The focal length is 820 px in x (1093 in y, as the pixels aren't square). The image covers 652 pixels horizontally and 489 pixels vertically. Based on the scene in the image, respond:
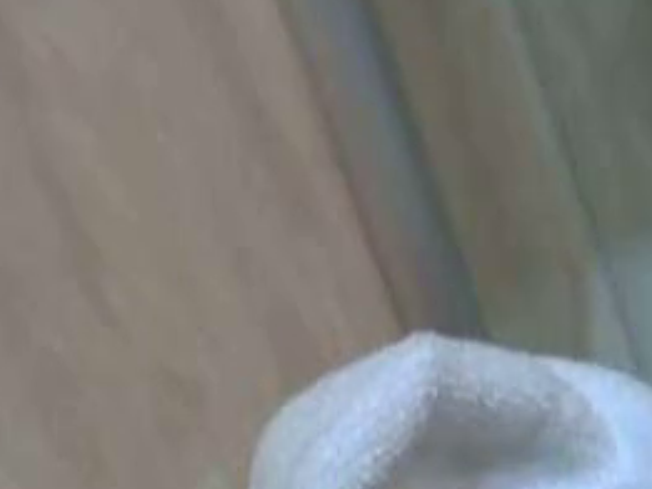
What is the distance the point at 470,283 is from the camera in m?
0.518

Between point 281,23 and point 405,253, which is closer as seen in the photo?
point 281,23

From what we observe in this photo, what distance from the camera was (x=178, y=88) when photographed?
1.068ft

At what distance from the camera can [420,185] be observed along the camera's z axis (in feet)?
1.640

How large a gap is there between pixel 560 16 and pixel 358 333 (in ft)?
0.647

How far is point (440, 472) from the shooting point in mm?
212

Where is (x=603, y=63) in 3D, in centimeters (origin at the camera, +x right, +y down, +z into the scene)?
(16.4, -8.1, 49.6)

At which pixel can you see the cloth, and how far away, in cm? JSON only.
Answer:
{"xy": [478, 440], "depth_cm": 21.3}

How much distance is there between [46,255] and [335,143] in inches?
9.33

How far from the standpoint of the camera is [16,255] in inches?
8.94

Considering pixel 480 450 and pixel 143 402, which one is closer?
pixel 480 450

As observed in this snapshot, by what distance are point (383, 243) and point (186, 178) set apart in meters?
0.186

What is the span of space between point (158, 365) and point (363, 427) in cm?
9.9

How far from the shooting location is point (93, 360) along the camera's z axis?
243 millimetres

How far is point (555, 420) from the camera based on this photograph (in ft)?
0.722

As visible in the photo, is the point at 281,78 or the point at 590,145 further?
the point at 590,145

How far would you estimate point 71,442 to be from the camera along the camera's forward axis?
0.227 metres

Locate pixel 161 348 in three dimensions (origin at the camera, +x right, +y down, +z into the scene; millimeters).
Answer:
(-57, 26, 274)
